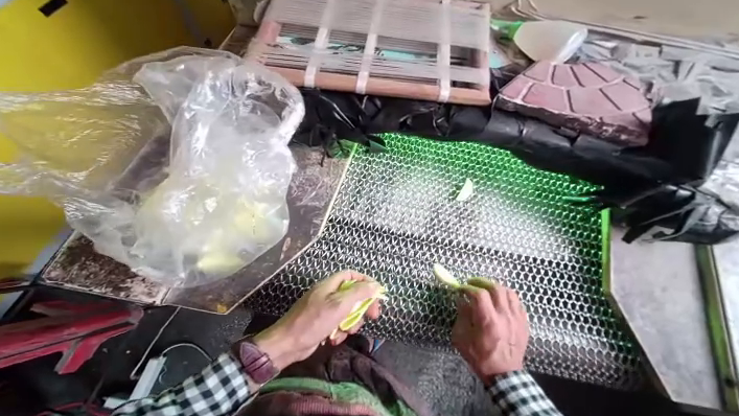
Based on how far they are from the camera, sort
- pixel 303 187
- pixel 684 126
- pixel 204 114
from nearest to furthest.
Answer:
pixel 204 114
pixel 684 126
pixel 303 187

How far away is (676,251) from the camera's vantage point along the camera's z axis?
0.509 meters

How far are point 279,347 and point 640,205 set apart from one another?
51.9cm

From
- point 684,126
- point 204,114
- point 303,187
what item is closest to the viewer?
point 204,114

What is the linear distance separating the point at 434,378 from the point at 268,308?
3.297ft

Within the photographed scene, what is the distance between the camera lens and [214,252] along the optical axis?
0.396m

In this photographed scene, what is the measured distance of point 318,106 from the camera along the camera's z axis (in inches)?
15.64

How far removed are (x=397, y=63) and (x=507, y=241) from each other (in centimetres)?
38.8

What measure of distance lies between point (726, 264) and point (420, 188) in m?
0.474

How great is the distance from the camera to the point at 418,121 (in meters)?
0.391

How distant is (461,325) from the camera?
428 mm

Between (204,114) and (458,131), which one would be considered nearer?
(204,114)

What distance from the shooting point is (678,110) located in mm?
357

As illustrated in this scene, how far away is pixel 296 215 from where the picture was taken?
0.486 meters

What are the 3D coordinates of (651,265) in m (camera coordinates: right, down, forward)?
(0.422, 0.111, 0.497)

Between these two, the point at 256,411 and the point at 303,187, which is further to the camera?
the point at 303,187

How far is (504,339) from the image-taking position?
392 mm

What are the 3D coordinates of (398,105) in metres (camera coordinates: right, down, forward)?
(0.036, -0.169, 0.394)

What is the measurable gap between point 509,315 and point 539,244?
0.182m

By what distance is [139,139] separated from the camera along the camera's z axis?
460 mm

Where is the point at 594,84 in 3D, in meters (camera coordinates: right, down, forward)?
(0.290, -0.212, 0.403)

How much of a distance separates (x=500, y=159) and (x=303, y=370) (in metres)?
0.532
